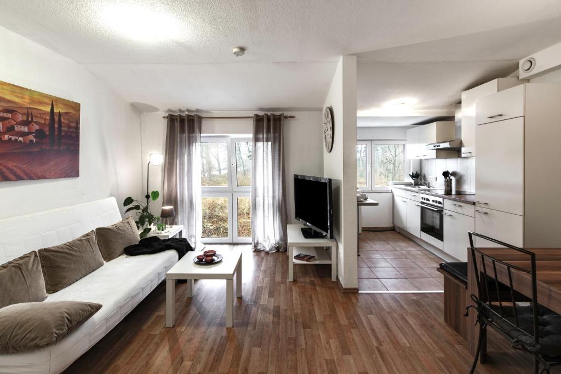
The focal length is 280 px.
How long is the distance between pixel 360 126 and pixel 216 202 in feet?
11.2

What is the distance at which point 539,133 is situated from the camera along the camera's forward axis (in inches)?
94.4

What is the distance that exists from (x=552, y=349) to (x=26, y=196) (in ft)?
12.1

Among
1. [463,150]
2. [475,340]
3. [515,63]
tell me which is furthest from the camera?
[463,150]

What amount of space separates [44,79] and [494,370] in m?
4.20

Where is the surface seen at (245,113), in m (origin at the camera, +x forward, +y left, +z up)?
(4.49, 0.57, 1.18)

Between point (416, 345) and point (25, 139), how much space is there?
3.52 m

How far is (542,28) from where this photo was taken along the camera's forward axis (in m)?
2.27

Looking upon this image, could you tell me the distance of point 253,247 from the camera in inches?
173

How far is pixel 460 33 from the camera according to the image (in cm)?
232

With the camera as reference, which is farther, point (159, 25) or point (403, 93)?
point (403, 93)

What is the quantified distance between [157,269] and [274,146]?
8.18 ft

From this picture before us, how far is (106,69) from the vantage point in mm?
3186

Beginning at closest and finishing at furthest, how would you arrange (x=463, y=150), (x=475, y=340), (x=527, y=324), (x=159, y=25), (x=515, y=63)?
(x=527, y=324), (x=475, y=340), (x=159, y=25), (x=515, y=63), (x=463, y=150)

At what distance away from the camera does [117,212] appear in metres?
3.43

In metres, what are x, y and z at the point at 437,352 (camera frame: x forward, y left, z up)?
(1.90, -1.07, -1.13)

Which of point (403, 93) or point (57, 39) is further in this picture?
point (403, 93)

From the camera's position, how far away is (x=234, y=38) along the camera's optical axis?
8.07 feet

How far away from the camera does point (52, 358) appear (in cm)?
144

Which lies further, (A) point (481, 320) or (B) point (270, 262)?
(B) point (270, 262)

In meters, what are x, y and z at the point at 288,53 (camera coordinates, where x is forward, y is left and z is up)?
(2.77, -0.08, 1.33)

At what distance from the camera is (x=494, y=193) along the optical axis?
8.96 ft

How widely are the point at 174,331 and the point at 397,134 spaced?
5.47 metres
